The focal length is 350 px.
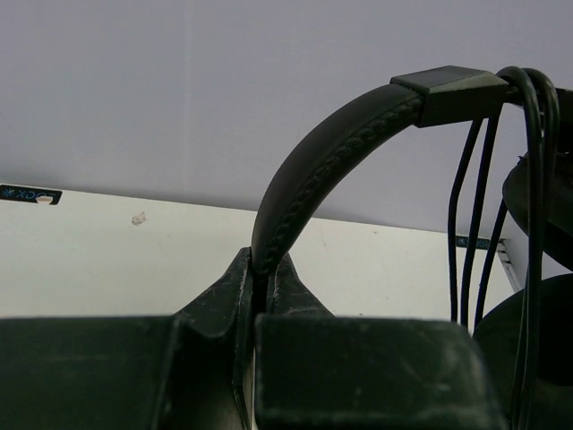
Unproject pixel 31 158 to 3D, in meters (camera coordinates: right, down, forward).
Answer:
(-0.448, -0.109, 0.627)

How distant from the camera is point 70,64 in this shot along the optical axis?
19.18 inches

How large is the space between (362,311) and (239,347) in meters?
0.642

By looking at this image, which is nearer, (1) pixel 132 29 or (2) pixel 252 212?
(1) pixel 132 29

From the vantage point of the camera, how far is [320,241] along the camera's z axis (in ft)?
2.465

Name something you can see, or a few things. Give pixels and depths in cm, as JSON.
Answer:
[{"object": "headband", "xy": [322, 161], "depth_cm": 9.8}]

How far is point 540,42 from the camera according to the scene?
480 millimetres

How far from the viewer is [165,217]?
27.60 inches

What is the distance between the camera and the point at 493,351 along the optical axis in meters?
0.155

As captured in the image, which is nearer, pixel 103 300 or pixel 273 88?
pixel 273 88

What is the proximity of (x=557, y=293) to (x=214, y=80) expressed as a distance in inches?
19.09

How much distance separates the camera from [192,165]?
2.158 ft

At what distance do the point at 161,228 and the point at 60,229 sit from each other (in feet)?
0.582

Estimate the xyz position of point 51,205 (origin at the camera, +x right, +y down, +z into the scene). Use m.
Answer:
(-0.433, -0.024, 0.661)

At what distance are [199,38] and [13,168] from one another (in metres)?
0.453

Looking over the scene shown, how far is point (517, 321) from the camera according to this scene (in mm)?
156

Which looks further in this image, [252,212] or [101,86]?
[252,212]

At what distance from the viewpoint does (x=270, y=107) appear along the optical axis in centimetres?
55.9
